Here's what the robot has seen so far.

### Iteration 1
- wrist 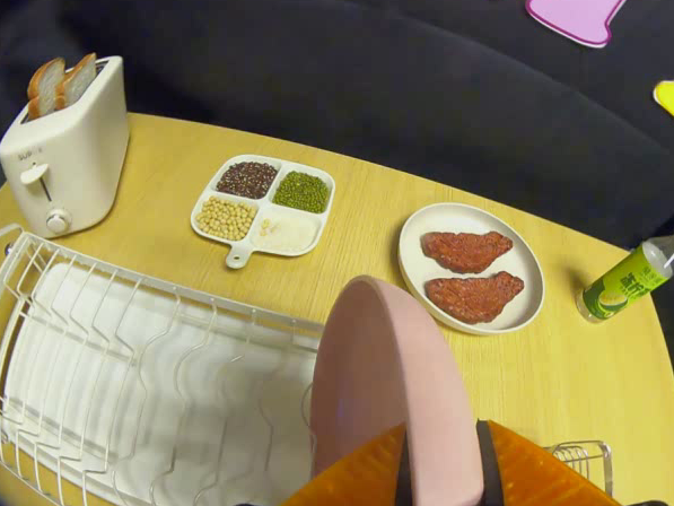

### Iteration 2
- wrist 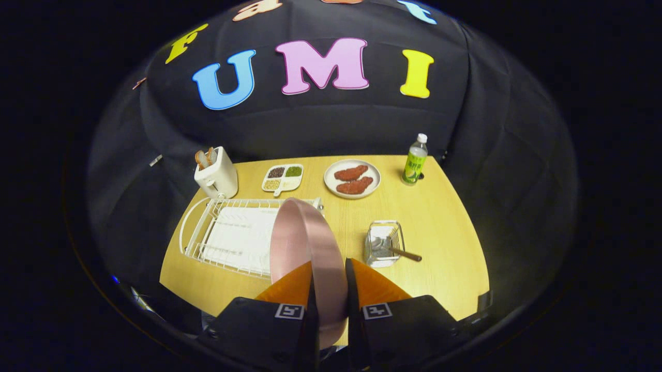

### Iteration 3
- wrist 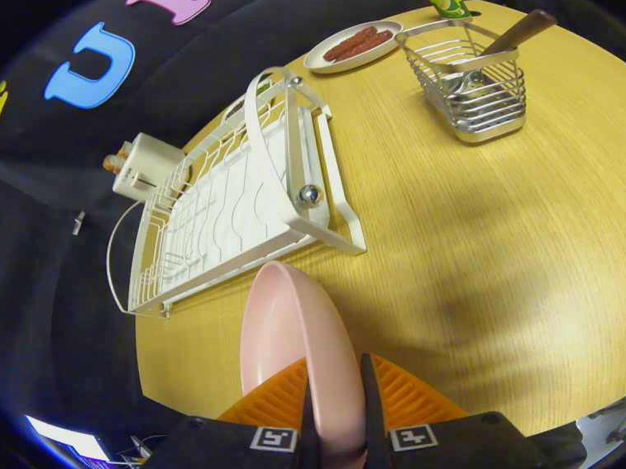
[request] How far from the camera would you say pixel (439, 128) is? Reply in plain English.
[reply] Its depth is about 0.224 meters.
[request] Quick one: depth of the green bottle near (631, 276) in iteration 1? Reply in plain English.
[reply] Around 0.363 meters.
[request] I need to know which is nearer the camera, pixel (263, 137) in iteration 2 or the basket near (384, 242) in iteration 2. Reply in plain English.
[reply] Pretty sure it's the basket near (384, 242) in iteration 2.
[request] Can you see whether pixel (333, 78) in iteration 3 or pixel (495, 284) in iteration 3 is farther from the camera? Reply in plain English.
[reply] That would be pixel (333, 78) in iteration 3.
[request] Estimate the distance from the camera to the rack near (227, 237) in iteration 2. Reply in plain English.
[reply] Maybe 0.451 meters.
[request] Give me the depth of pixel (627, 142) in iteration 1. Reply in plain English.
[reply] Looks like 0.513 meters.
